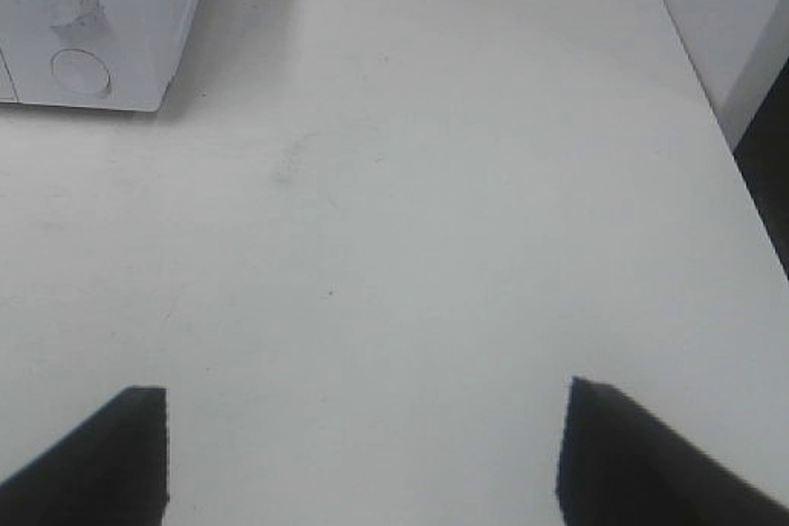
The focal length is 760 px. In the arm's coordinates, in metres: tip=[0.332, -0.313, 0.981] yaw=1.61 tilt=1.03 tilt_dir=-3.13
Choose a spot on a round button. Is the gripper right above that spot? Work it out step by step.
Round button: pixel (81, 72)
Spot straight below the gripper: below the image
Gap right in the image ≈ -0.163 m
Gap up in the image ≈ 0.341 m
Image right, in the arm's axes = (cos(yaw), sin(yaw)) = (cos(1.61), sin(1.61)) = (-0.039, 0.999)
Image up, in the arm's axes = (-sin(yaw), cos(yaw)) = (-0.999, -0.039)
Move = gap right × image right + gap up × image up = -0.163 × (-0.039, 0.999) + 0.341 × (-0.999, -0.039) = (-0.334, -0.176) m
New position = tip + move = (0.332, -0.313) + (-0.334, -0.176) = (-0.002, -0.489) m
Length of the move = √((-0.334)² + (-0.176)²) = 0.378 m
Lined up (within 0.02 m)? 0.378 ≥ 0.02, so no
